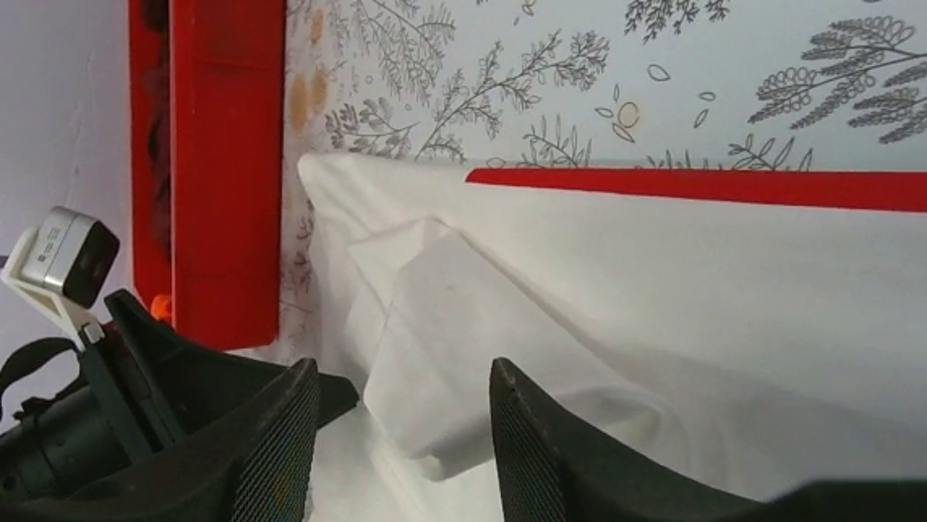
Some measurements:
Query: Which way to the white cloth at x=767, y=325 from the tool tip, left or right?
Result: Right
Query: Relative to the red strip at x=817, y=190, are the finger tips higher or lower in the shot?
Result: Lower
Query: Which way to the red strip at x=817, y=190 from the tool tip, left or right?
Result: Right
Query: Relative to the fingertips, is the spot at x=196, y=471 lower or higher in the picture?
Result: Lower
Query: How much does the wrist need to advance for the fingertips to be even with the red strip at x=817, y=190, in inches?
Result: 0.6 in
